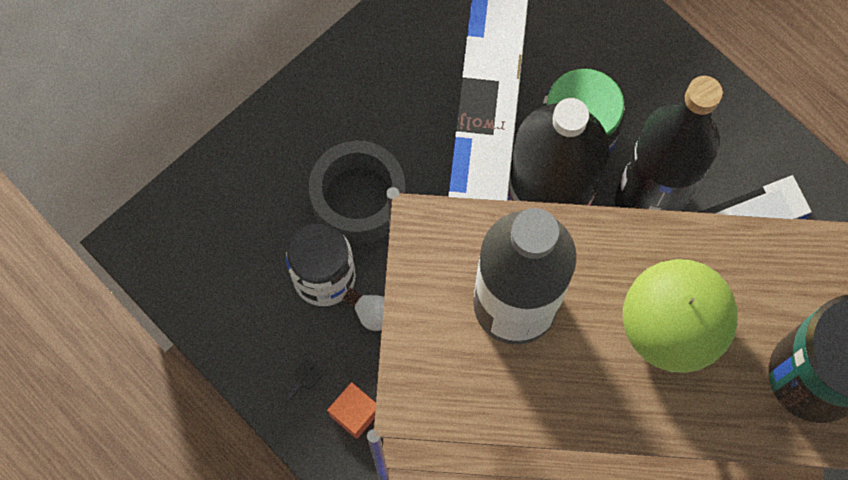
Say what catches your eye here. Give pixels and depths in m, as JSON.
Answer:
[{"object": "cube", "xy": [353, 410], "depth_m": 1.338}]

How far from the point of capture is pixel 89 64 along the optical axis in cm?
133.9

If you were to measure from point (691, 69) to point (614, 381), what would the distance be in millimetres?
605

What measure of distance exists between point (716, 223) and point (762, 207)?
0.40 meters

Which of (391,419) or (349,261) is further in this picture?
(349,261)

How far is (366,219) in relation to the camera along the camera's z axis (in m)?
1.39

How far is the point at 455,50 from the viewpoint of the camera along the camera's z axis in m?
1.50

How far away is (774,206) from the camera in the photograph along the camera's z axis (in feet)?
4.60

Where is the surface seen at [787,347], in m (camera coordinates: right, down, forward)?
(0.264, 0.078, 0.944)

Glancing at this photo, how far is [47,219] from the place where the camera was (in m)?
1.53

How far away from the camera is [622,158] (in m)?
1.46

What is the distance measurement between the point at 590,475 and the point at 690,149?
0.32 meters

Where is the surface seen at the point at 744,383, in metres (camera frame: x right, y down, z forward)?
(0.245, 0.110, 0.993)

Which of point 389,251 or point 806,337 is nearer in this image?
point 806,337

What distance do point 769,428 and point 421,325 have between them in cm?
27.5

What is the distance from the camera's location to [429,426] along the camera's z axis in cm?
98.4

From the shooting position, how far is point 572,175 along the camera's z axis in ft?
3.90

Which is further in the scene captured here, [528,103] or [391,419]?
[528,103]
